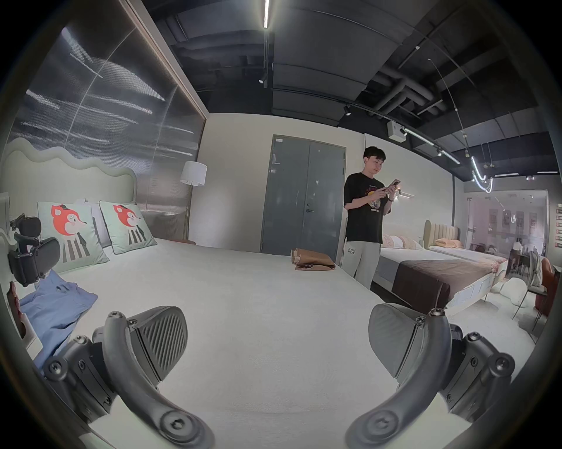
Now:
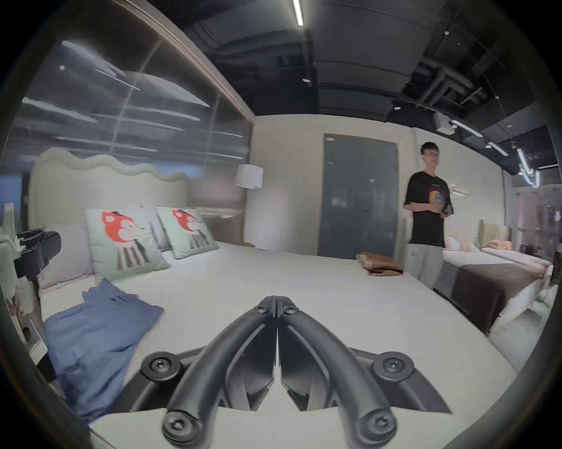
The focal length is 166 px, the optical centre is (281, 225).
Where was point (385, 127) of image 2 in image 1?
[335, 131]
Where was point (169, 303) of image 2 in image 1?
[103, 291]
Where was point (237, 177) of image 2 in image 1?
[183, 174]
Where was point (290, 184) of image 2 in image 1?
[236, 183]
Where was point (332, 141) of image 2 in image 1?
[280, 142]
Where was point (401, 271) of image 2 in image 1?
[333, 266]
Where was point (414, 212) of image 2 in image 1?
[349, 210]
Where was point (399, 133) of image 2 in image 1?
[349, 138]
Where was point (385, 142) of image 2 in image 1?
[334, 146]
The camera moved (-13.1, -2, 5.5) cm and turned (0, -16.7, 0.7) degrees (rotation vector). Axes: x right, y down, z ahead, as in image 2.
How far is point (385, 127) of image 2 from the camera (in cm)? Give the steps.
Same point in image 1: (335, 131)
Lens distortion: too large to triangulate
Estimated depth ≈ 240.7 cm
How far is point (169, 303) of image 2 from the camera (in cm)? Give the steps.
Same point in image 1: (103, 291)
Lens distortion: too large to triangulate
Estimated depth ≈ 44.7 cm
